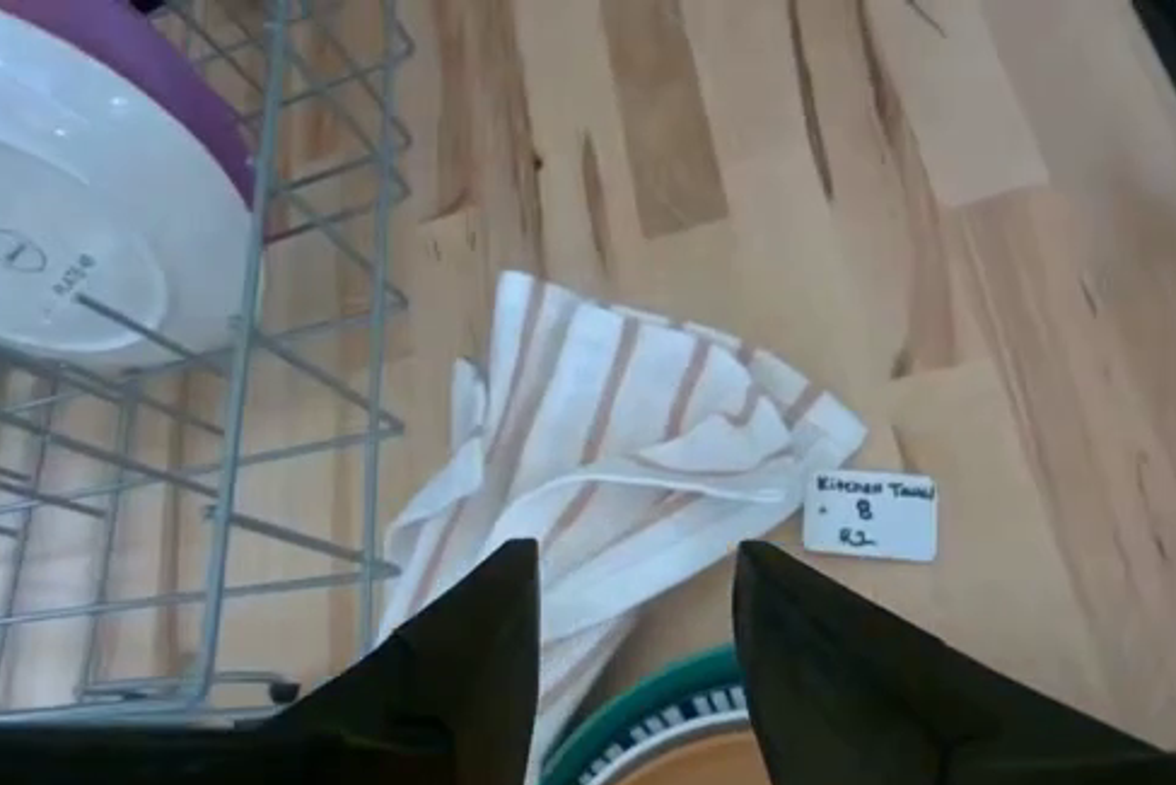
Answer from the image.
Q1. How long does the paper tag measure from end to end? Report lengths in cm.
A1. 4.9 cm

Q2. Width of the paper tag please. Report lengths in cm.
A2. 3.4 cm

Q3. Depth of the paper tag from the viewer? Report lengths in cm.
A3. 31.2 cm

